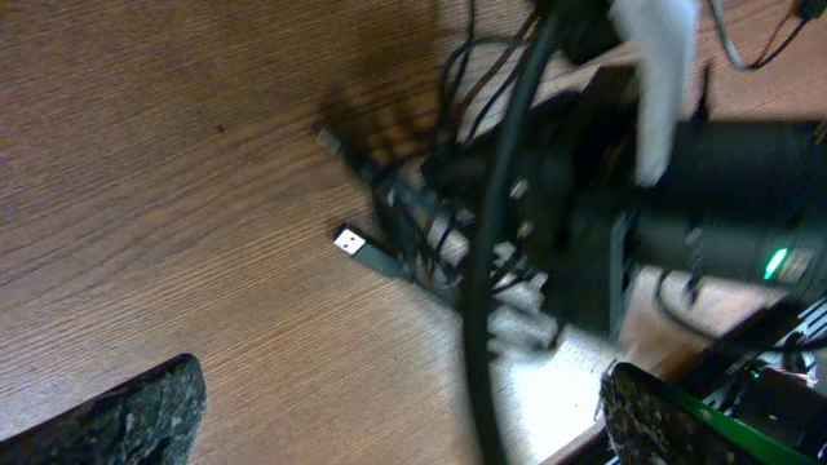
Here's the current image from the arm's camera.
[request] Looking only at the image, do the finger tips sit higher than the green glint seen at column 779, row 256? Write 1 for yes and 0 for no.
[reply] 0
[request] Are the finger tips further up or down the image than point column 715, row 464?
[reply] up
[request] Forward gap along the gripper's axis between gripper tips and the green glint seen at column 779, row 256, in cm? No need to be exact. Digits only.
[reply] 3
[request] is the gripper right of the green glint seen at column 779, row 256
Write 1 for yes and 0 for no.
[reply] 0
